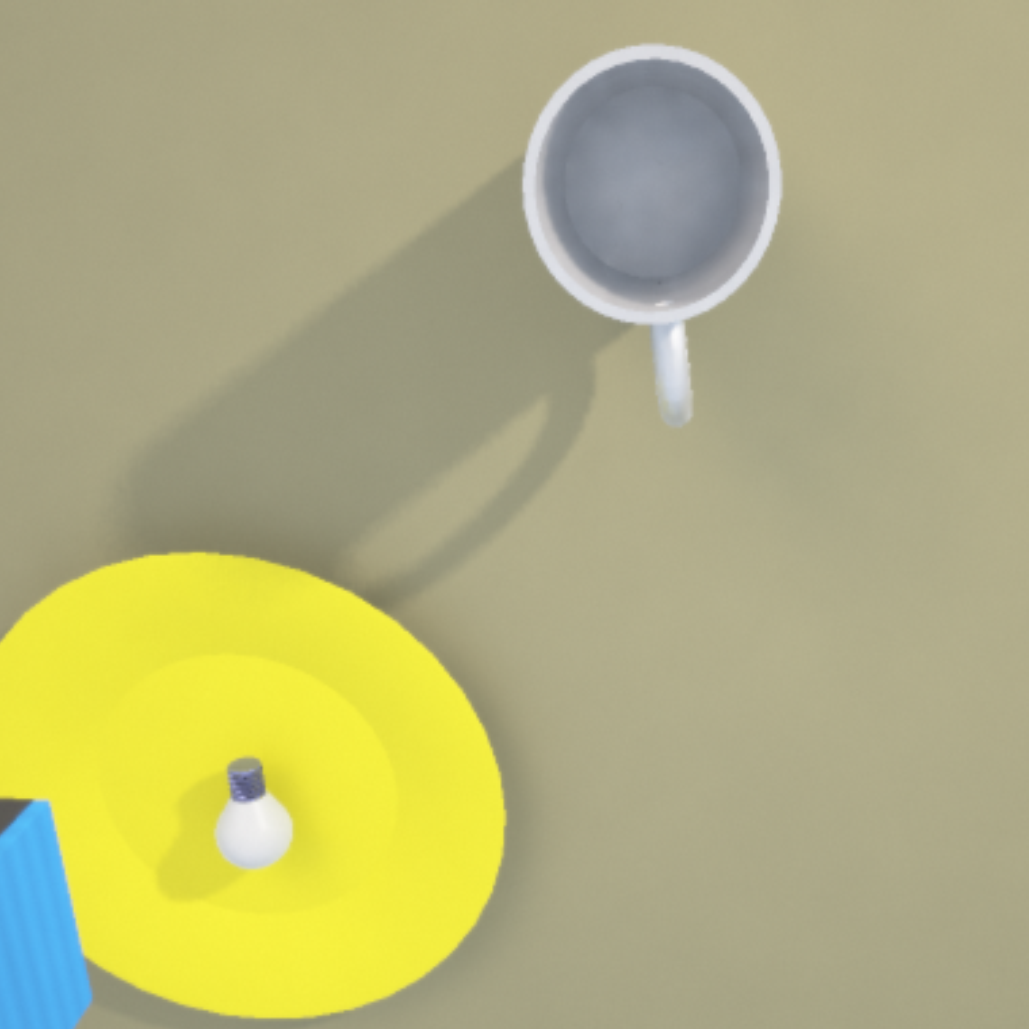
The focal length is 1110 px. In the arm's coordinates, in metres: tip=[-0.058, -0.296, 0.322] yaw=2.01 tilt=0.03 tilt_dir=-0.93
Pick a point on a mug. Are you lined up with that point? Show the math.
Mug: pixel (653, 196)
Where the gripper would land: (644, 373)
Offset right in the image ≈ 0.002 m
Offset up in the image ≈ 0.059 m
Image right, in the arm's axes = (cos(yaw), sin(yaw)) = (cos(2.01), sin(2.01)) = (-0.425, 0.905)
Image up, in the arm's axes = (-sin(yaw), cos(yaw)) = (-0.905, -0.425)
Move = offset right × image right + offset up × image up = 0.002 × (-0.425, 0.905) + 0.059 × (-0.905, -0.425) = (-0.054, -0.023) m
Goal = tip + move = (-0.058, -0.296) + (-0.054, -0.023) = (-0.112, -0.319) m
Distance to move = √((-0.054)² + (-0.023)²) = 0.059 m
Lined up (within 0.02 m)? 0.059 ≥ 0.02, so no
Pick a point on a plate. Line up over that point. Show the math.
Plate: pixel (158, 740)
Where the gripper would land: (644, 373)
Offset right in the image ≈ -0.198 m
Offset up in the image ≈ -0.155 m
Image right, in the arm's axes = (cos(yaw), sin(yaw)) = (cos(2.01), sin(2.01)) = (-0.425, 0.905)
Image up, in the arm's axes = (-sin(yaw), cos(yaw)) = (-0.905, -0.425)
Move = offset right × image right + offset up × image up = -0.198 × (-0.425, 0.905) + (-0.155) × (-0.905, -0.425) = (0.224, -0.113) m
Goal = tip + move = (-0.058, -0.296) + (0.224, -0.113) = (0.166, -0.409) m
Distance to move = √(0.224² + (-0.113)²) = 0.251 m
Already lined up (within 0.02 m)? 0.251 ≥ 0.02, so no
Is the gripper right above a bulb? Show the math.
Bulb: pixel (253, 819)
Where the gripper would land: (644, 373)
Offset right in the image ≈ -0.152 m
Offset up in the image ≈ -0.175 m
Image right, in the arm's axes = (cos(yaw), sin(yaw)) = (cos(2.01), sin(2.01)) = (-0.425, 0.905)
Image up, in the arm's axes = (-sin(yaw), cos(yaw)) = (-0.905, -0.425)
Move = offset right × image right + offset up × image up = -0.152 × (-0.425, 0.905) + (-0.175) × (-0.905, -0.425) = (0.223, -0.063) m
Goal = tip + move = (-0.058, -0.296) + (0.223, -0.063) = (0.165, -0.359) m
Distance to move = √(0.223² + (-0.063)²) = 0.232 m
Lined up (within 0.02 m)? 0.232 ≥ 0.02, so no
